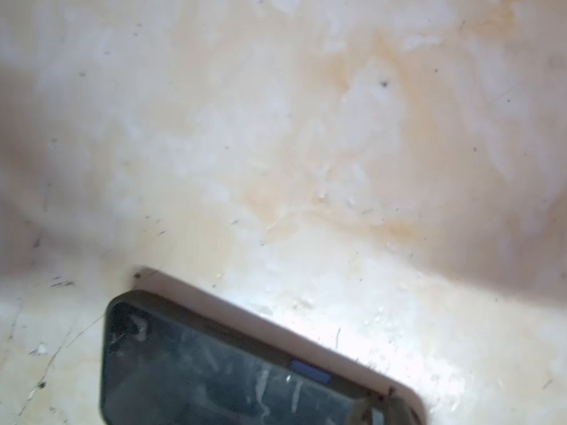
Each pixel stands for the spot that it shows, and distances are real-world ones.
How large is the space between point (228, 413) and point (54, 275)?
11.4cm

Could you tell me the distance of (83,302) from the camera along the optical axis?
21.1 centimetres

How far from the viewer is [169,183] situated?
0.566 ft

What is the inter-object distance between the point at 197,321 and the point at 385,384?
0.087m

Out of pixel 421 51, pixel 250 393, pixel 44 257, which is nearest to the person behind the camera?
pixel 421 51

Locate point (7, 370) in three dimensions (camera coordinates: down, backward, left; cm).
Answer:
(8.6, -25.1, 15.2)

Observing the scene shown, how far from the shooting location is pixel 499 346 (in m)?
0.113

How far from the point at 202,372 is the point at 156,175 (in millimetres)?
84

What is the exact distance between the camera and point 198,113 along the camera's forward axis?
16.0 centimetres

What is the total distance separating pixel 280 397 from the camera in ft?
0.504

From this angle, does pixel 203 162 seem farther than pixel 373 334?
Yes

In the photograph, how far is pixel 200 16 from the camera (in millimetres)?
152

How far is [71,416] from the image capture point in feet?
0.767

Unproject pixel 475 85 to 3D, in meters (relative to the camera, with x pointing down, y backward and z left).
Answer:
(-0.039, -0.106, -0.062)

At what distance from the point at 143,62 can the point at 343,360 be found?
142 mm

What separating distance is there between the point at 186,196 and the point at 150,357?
2.95 inches

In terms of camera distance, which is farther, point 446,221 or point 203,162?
point 203,162

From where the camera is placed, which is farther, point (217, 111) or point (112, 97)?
point (112, 97)

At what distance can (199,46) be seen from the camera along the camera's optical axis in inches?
6.07

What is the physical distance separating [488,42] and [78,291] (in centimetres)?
21.5

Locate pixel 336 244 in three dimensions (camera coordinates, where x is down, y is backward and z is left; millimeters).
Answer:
(12, -139, -22)

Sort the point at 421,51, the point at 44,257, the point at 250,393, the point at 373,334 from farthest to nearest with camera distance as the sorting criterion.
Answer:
the point at 44,257 → the point at 250,393 → the point at 373,334 → the point at 421,51

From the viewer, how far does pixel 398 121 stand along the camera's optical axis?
0.120 meters
